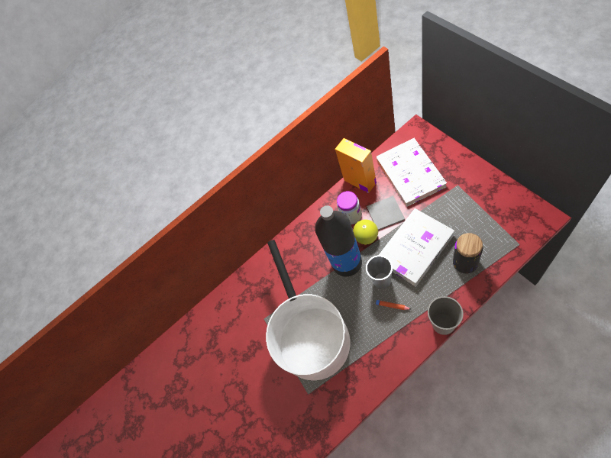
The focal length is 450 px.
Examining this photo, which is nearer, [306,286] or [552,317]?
[306,286]

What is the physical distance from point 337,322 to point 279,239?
12.71 inches

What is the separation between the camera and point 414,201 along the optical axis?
1.319 meters

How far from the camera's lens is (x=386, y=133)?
1660mm

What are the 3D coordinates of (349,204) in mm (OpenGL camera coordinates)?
(124, 70, -1257)

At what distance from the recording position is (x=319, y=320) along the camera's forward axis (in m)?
1.224

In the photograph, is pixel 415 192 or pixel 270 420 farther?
pixel 415 192

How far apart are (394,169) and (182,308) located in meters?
0.845

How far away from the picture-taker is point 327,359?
117.3 cm

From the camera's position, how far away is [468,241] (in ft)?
3.607

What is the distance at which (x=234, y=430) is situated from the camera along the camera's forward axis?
1153 mm

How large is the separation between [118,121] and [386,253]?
211.6 cm

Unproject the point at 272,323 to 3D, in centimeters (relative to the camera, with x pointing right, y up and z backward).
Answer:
(-8.6, -24.4, -115.3)

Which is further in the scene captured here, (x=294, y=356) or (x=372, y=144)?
(x=372, y=144)

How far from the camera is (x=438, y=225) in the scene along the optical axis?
1237mm

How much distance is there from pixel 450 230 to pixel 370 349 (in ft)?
1.277

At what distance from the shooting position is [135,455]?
1.184 metres
